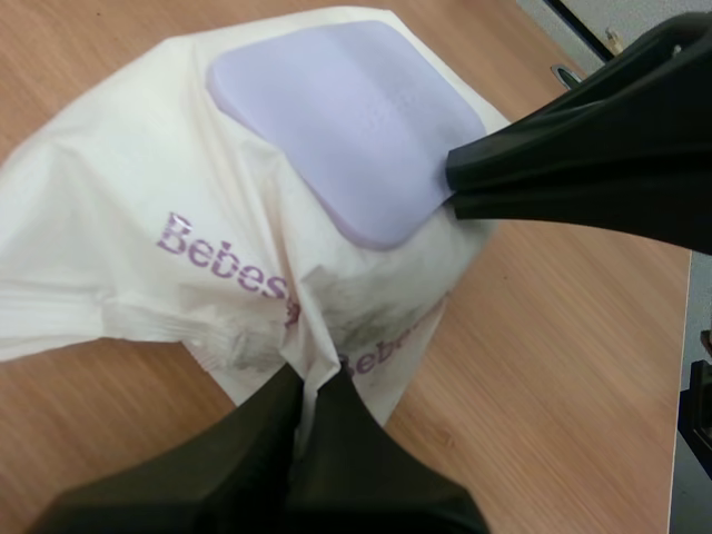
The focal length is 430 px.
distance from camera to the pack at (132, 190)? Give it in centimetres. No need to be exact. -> Close to 11 centimetres.
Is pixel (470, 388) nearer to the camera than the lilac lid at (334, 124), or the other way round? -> The lilac lid at (334, 124), it seems.
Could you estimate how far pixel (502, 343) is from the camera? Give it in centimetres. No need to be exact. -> It's roughly 23 centimetres from the lens.
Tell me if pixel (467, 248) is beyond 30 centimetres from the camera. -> Nope
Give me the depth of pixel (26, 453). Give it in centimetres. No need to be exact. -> Close to 11 centimetres.
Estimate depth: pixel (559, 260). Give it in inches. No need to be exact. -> I'd say 12 inches.
